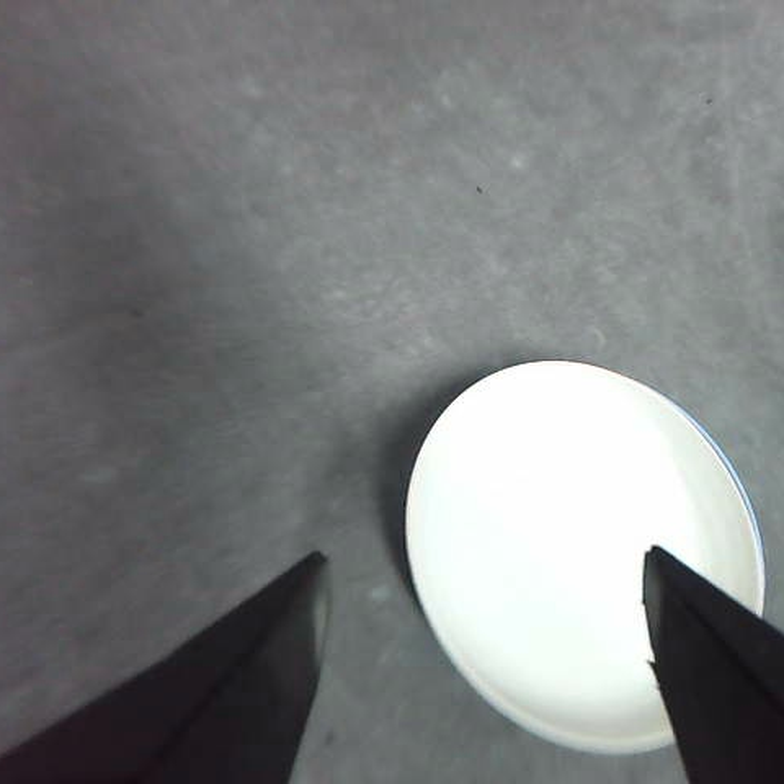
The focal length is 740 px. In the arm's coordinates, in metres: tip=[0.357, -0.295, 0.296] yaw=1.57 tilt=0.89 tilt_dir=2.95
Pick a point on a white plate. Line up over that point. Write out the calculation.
White plate: pixel (583, 547)
Spot straight below the gripper: (360, 729)
Offset right in the picture ~ 0.114 m
Offset up in the picture ~ 0.092 m
Picture right, in the arm's axes = (cos(yaw), sin(yaw)) = (cos(1.57), sin(1.57)) = (0.001, 1.000)
Picture up, in the arm's axes = (-sin(yaw), cos(yaw)) = (-1.000, 0.001)
Move = offset right * picture right + offset up * picture up = 0.114 * (0.001, 1.000) + 0.092 * (-1.000, 0.001) = (-0.092, 0.114) m
New position = tip + move = (0.357, -0.295) + (-0.092, 0.114) = (0.265, -0.181) m
Length of the move = sqrt((-0.092)**2 + 0.114**2) = 0.146 m
Lined up before moving (within 0.02 m)? 0.146 >= 0.02, so no
